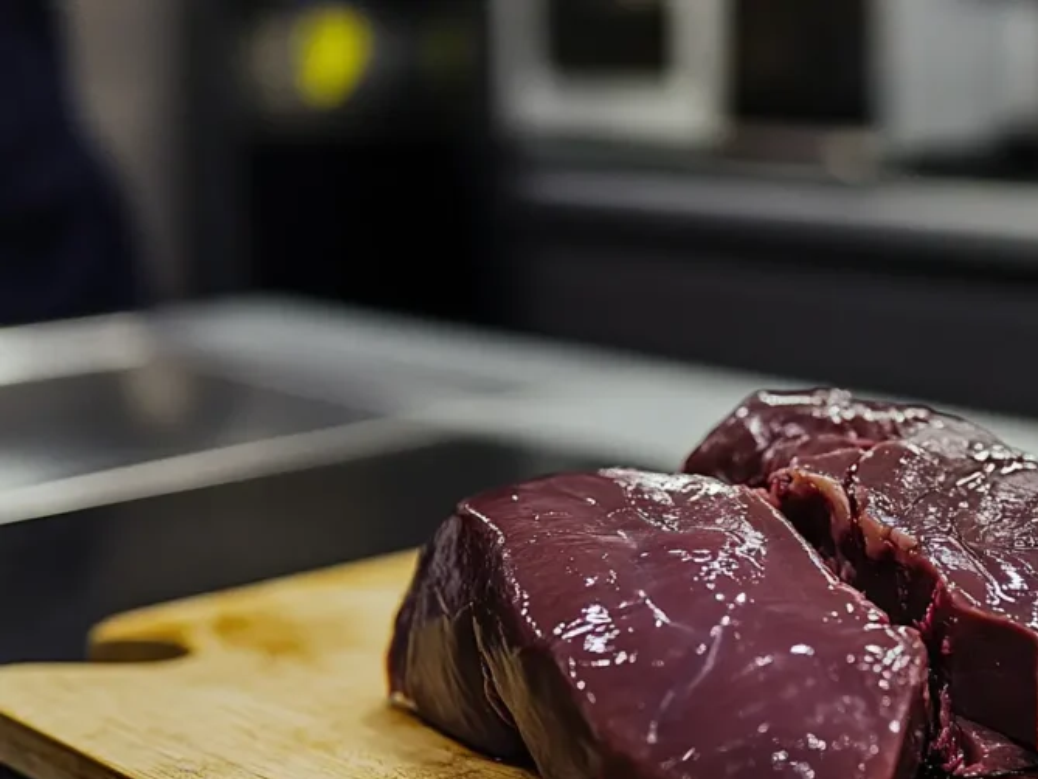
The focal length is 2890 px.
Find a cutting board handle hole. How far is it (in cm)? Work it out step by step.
Position in the image: (137, 652)
Edge pixels: (89, 652), (186, 650)
Apparent size = sqrt((186 - 89)^2 + (652 - 650)^2) = 97 px
Real size: about 2.5 cm
Distance = focal length * real size / apparent size = 2890 * 2.5 / 97 = 74.5 cm
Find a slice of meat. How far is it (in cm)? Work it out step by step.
Position in the image: (661, 657)
Edge pixels: (418, 576), (919, 742)
Apparent size = sqrt((919 - 418)^2 + (742 - 576)^2) = 528 px
Real size: about 11.3 cm
Distance = focal length * real size / apparent size = 2890 * 11.3 / 528 = 61.9 cm
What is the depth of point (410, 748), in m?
0.665
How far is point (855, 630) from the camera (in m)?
0.622
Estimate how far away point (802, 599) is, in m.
0.629
